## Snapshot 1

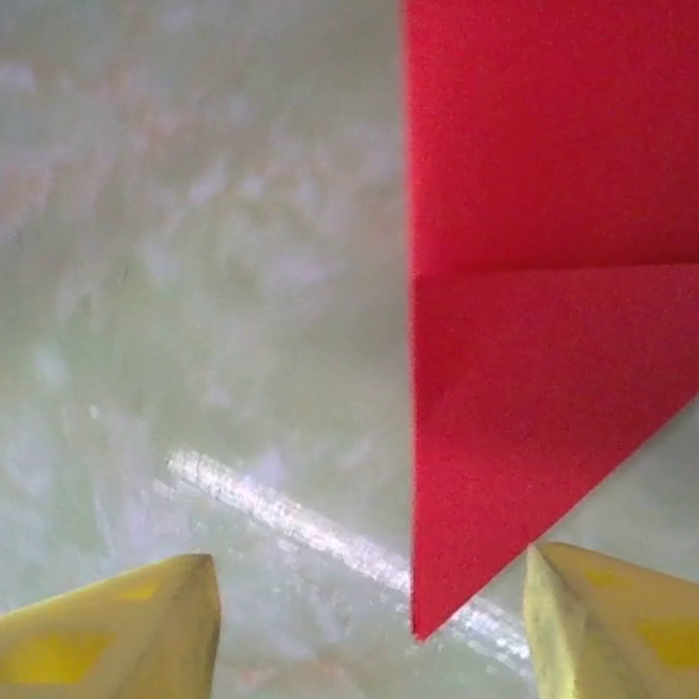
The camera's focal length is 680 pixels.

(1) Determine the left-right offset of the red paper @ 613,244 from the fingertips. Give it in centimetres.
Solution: Right by 6.0 cm.
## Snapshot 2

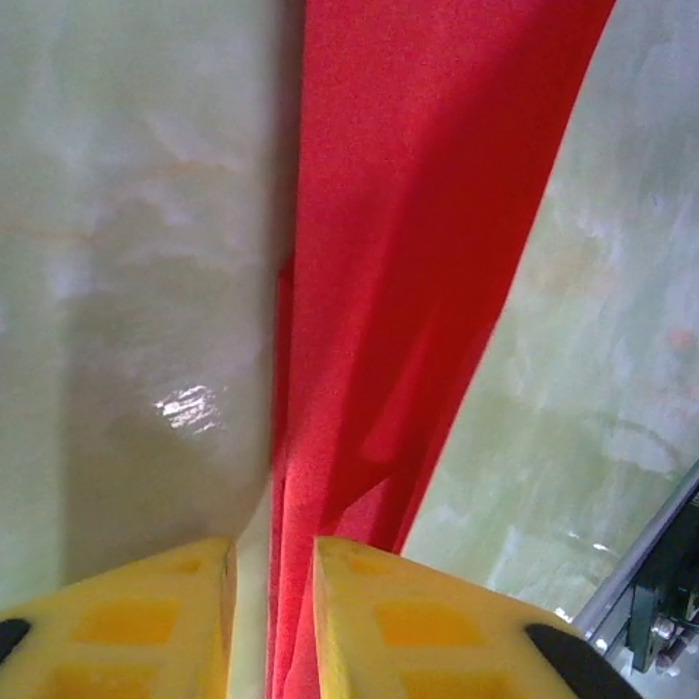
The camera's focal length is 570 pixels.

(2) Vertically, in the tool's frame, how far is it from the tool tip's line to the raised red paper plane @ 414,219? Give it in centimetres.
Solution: Up by 4.1 cm.
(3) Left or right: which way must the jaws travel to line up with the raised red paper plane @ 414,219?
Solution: Right.
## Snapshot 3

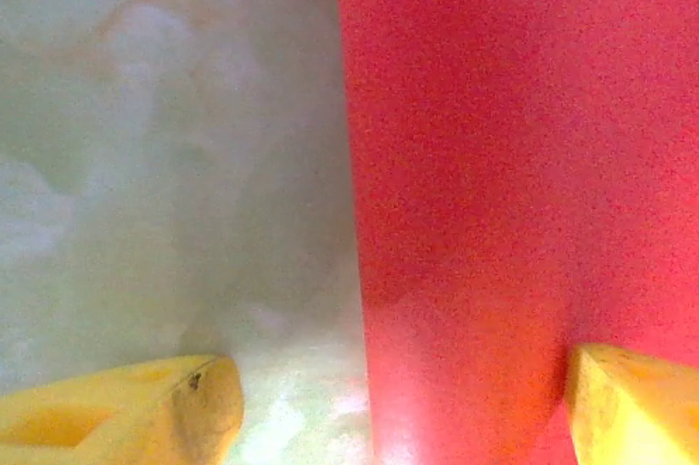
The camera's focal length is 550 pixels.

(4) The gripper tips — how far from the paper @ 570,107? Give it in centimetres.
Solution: 4.8 cm.
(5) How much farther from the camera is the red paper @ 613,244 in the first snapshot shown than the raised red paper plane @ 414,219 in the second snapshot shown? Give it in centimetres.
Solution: 5.4 cm.
